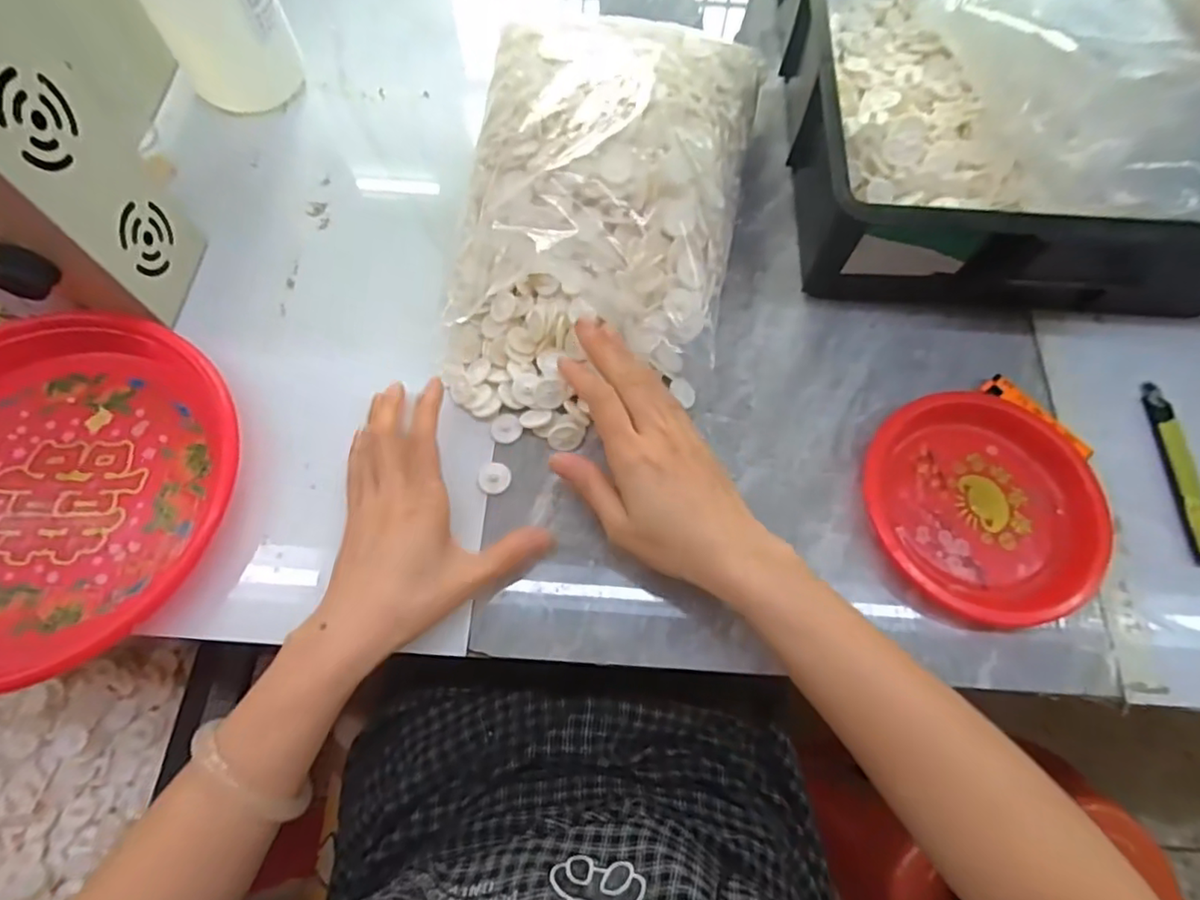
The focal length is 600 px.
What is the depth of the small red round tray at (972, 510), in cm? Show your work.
Opposite edges: (865, 510), (1110, 510)
Real span ≈ 16.0 cm
Span in the image = 1110 - 865 = 245 px
Distance from the camera = focal length · real span / span in the image = 600 · 16.0 / 245 = 39.2 cm
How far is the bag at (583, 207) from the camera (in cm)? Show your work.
Opposite edges: (638, 19), (555, 450)
Real span ≈ 31.3 cm
Span in the image = √((638 - 555)² + (450 - 19)²) = 439 px
Distance from the camera = focal length · real span / span in the image = 600 · 31.3 / 439 = 42.8 cm
